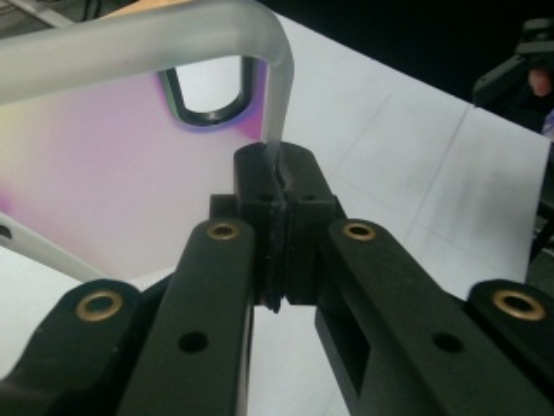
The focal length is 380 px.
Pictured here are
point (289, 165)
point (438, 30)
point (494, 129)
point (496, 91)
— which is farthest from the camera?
point (438, 30)

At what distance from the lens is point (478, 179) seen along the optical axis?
439 millimetres

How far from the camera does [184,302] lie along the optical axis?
0.197ft

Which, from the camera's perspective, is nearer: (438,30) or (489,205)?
(489,205)

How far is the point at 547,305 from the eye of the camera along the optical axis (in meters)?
0.067

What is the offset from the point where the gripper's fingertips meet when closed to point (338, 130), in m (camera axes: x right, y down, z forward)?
(0.074, -0.083, 0.328)

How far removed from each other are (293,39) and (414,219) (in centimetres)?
31.6

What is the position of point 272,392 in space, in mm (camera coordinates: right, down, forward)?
(-3, 125, 255)

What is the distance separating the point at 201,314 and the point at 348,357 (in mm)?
34

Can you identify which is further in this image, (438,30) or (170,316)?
(438,30)

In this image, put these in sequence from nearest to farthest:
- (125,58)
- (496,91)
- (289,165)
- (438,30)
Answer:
(125,58) < (289,165) < (496,91) < (438,30)

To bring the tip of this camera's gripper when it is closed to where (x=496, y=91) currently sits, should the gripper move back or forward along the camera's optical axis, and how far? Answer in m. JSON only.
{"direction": "forward", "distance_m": 0.211}

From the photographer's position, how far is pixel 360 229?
85 millimetres

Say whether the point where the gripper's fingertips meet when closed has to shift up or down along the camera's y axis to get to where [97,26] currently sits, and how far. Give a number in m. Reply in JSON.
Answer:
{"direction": "up", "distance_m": 0.031}

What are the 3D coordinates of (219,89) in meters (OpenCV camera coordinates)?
(-0.069, -0.139, 0.436)

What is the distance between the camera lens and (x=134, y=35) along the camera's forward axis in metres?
0.074

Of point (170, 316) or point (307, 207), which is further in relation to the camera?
point (307, 207)

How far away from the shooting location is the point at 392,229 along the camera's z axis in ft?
1.198

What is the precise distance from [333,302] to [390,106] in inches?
17.60

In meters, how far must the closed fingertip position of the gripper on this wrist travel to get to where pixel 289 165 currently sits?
0.011

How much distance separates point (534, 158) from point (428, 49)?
13.42 inches

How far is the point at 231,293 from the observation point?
0.207 ft

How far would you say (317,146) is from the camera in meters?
0.412

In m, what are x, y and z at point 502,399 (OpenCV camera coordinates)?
(0.027, 0.023, 0.048)

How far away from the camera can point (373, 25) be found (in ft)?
2.417

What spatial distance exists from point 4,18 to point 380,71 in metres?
1.726

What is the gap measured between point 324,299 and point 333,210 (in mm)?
21
